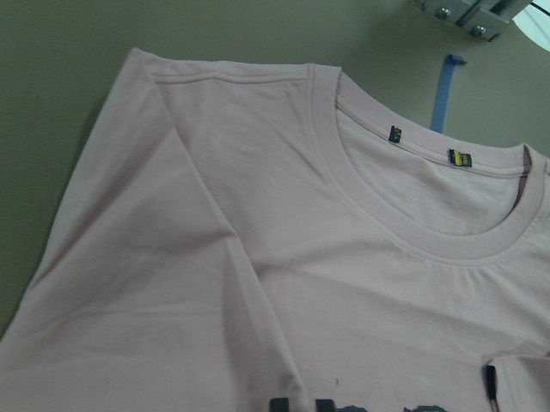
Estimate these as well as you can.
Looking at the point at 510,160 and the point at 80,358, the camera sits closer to the point at 80,358.
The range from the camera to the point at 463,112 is 0.297 meters.
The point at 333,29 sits 0.286 meters from the camera.
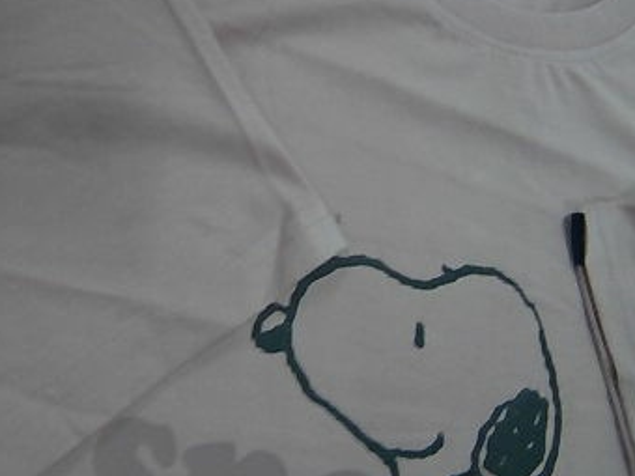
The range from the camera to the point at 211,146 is 0.278 meters.
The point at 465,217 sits 0.319 meters from the camera.
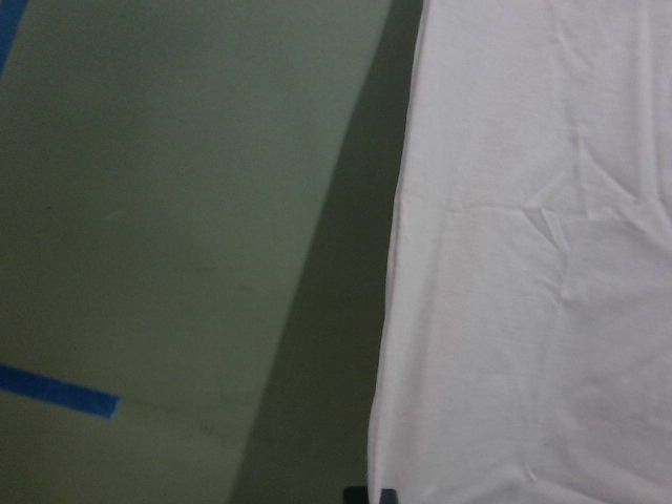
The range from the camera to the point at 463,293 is 0.204 meters.
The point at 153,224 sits 0.199 meters from the camera.
